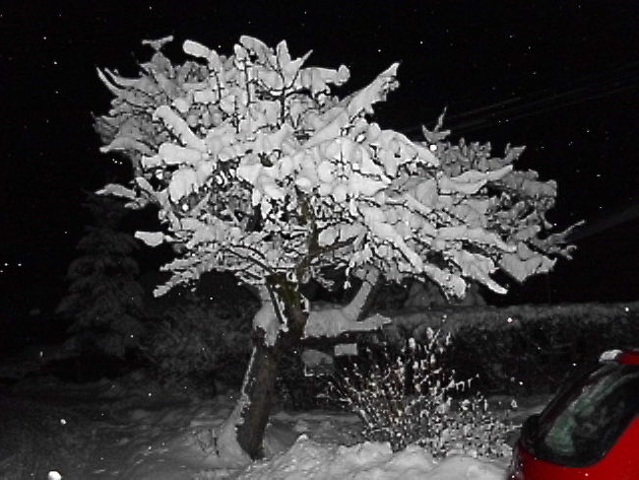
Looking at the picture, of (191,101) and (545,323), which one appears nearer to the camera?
(191,101)

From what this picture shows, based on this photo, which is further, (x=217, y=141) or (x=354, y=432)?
(x=354, y=432)

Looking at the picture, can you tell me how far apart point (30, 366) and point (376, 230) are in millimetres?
22821

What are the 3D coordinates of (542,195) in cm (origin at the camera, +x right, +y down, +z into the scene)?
(341, -68, 1049)

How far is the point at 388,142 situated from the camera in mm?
5387

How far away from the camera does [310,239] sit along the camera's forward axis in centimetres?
700

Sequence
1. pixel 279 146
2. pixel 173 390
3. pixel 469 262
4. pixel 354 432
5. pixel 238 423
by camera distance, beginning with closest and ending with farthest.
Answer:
pixel 279 146
pixel 469 262
pixel 238 423
pixel 354 432
pixel 173 390

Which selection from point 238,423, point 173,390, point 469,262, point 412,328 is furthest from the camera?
point 173,390

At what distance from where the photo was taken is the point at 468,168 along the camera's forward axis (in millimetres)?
10314

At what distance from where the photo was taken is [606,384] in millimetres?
3786

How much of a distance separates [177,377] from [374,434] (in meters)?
8.43

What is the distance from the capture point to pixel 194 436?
9.22 m

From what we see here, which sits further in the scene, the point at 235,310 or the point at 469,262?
the point at 235,310

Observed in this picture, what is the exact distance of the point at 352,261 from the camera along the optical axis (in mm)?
6539

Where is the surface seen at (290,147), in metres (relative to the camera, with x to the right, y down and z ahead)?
(-0.23, -0.76, 5.60)

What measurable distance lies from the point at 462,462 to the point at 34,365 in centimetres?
2262

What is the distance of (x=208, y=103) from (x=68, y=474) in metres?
6.12

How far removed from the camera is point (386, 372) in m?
7.55

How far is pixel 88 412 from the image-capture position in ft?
50.3

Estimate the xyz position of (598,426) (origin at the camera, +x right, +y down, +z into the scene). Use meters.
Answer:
(1.44, 0.96, 3.55)

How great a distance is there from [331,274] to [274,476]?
112 inches

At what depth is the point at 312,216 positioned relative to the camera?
6.57 m

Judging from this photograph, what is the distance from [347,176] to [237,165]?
120cm
